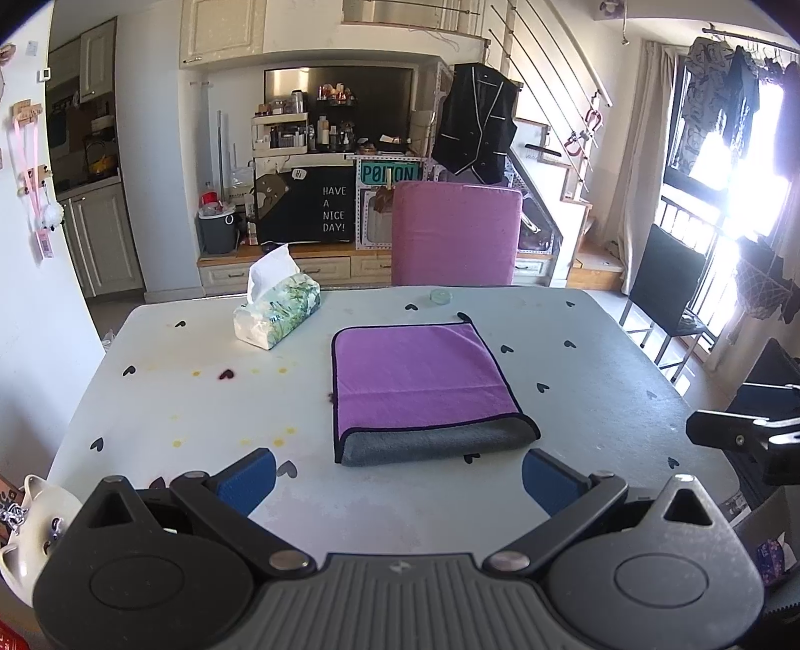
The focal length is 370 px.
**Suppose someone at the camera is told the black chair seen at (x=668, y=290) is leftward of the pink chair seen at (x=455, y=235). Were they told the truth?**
No.

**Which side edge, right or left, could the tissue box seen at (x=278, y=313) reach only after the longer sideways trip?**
Right.

